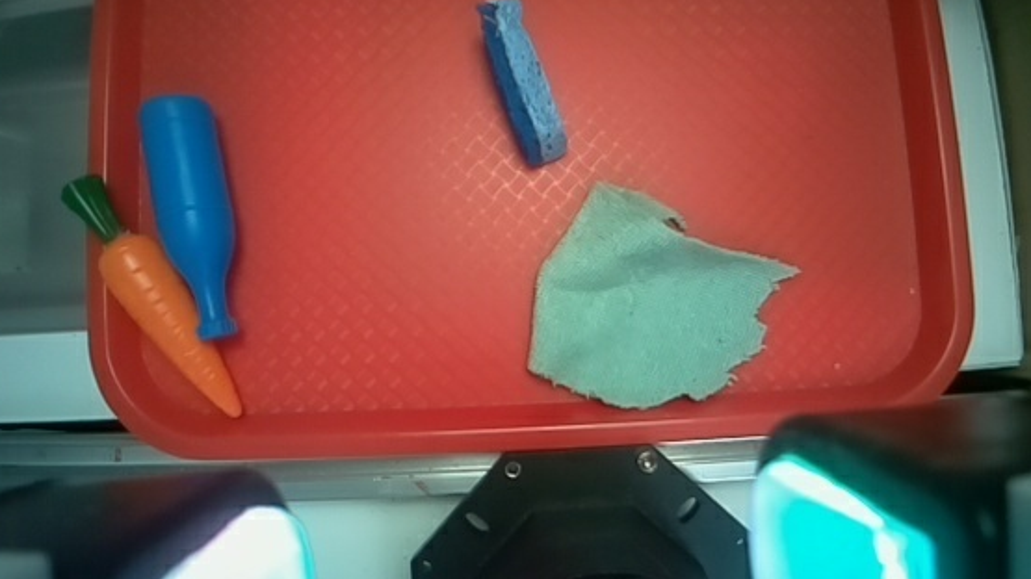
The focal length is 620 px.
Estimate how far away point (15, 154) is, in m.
0.283
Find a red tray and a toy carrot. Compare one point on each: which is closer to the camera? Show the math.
Red tray: at (825, 78), depth ~ 29.4 cm
Toy carrot: at (164, 314), depth ~ 26.0 cm
Compare the depths: 26.0 < 29.4
Answer: toy carrot
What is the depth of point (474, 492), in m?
0.263
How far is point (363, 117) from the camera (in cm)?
28.6
